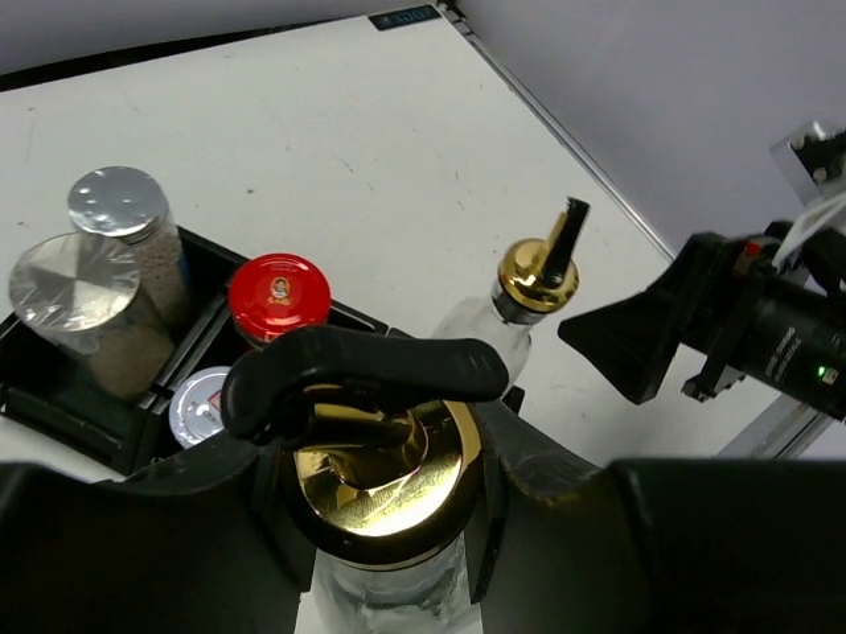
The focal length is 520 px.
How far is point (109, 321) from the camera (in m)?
0.295
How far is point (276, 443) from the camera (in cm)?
8.7
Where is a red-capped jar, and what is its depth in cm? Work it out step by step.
Location: (280, 296)
Edge pixels: (233, 312), (324, 276)
Size in the image = sqrt((324 - 233)**2 + (312 - 276)**2) = 98 px
Actual size ~ 6.4 cm
Distance from the camera = focal length * actual size / size in the image = 520 * 6.4 / 98 = 34.0 cm
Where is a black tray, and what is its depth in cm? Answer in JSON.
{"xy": [48, 395], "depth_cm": 40.0}
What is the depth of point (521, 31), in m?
0.732
